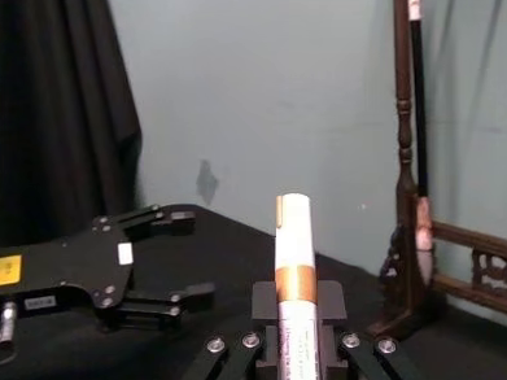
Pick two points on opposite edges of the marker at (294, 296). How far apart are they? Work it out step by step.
Physical size ≈ 1.1 cm
Endpoints: (278, 297), (316, 295)
Size in the image = √((316 - 278)² + (297 - 295)²) = 38 px
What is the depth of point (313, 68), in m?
0.58
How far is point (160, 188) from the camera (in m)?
0.97
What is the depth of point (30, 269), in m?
0.34
